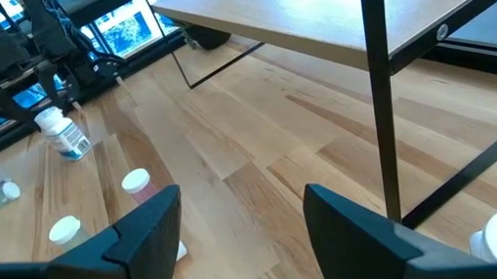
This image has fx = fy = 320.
Suppose a sheet of paper hides the photo's right half. Would most of the small pink bottle at (138, 186) be hidden?
no
If a cord tied at the lens exactly reached the small pink bottle at (138, 186), would it be too short for the white vial at (64, 136)?
yes
If I push the small pink bottle at (138, 186) from its right side, will it move toward the centre or away from the centre of the photo?
away from the centre
Would a student be correct in claiming the camera is closer to the small pink bottle at (138, 186) than to the white vial at (64, 136)?
yes
Which direction, right or left, do you sweep the white vial at (64, 136) to get it farther from the gripper, as the camera sees it?
left
